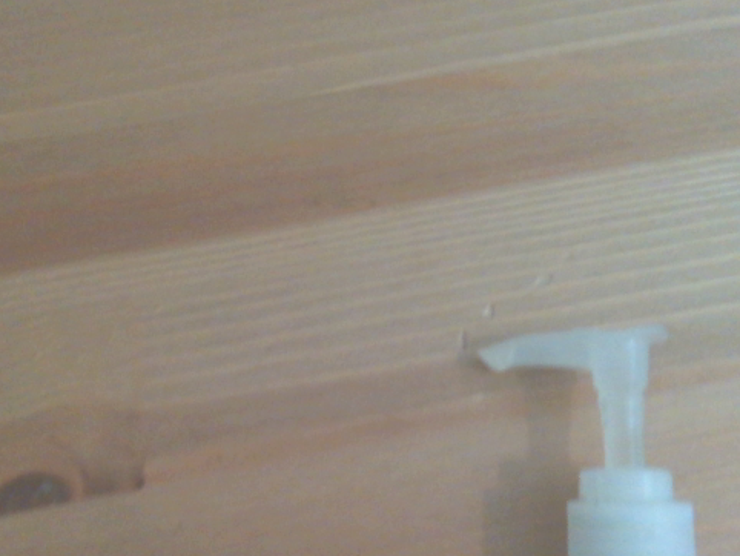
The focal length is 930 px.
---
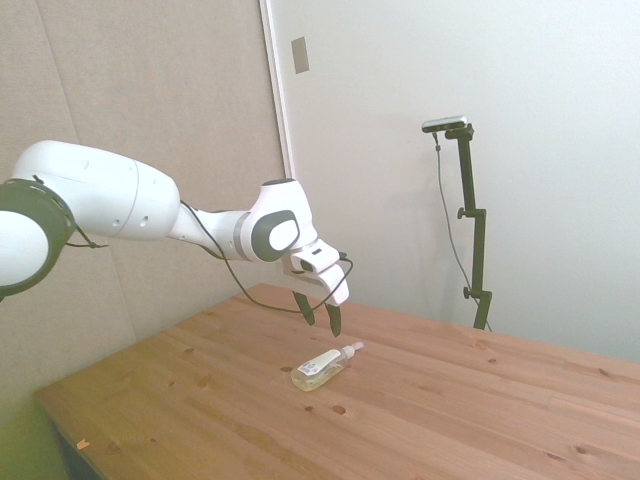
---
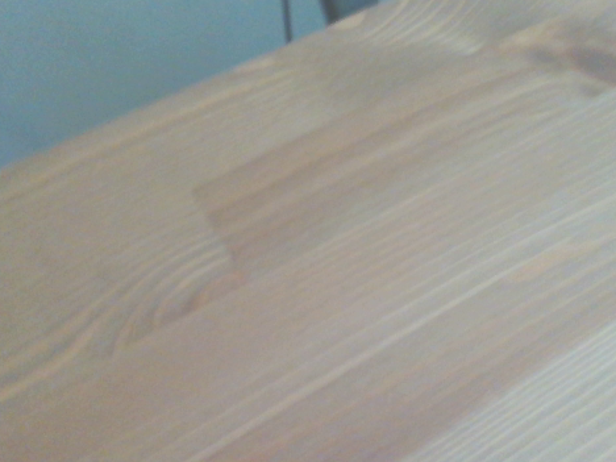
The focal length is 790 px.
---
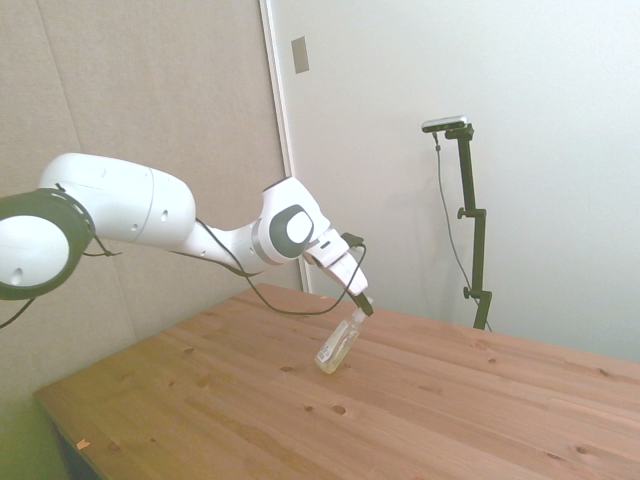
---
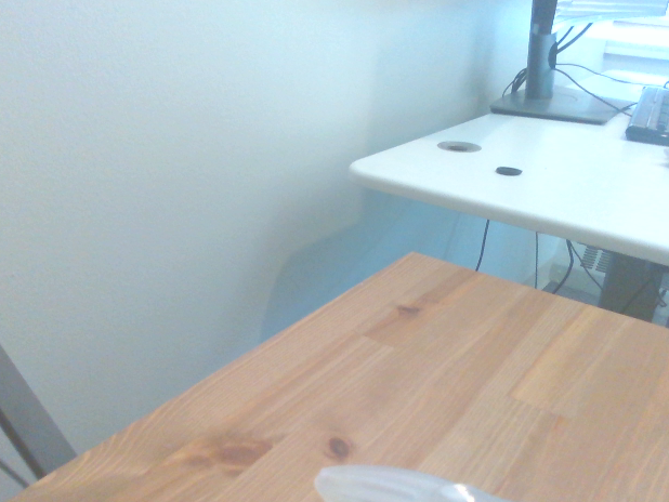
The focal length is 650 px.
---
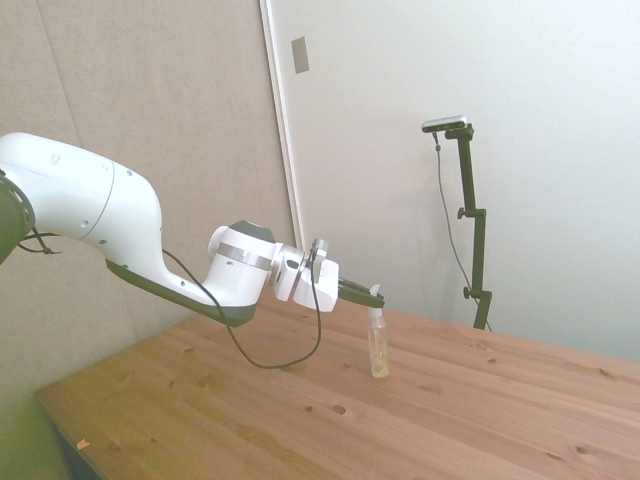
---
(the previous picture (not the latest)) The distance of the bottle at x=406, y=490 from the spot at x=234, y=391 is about 14.6 cm.
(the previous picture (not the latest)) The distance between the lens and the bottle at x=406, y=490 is 38.2 cm.
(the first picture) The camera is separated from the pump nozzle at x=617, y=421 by 22.6 cm.
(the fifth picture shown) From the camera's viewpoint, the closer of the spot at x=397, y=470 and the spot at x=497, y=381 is the spot at x=397, y=470.
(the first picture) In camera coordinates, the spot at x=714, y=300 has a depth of 24.1 cm.
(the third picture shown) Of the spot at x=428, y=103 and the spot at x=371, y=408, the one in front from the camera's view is the spot at x=371, y=408.
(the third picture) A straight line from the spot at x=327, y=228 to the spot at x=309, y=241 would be 0.9 cm long.
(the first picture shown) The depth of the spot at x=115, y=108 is 24.4 cm.
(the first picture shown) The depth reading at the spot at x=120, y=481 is 22.0 cm.
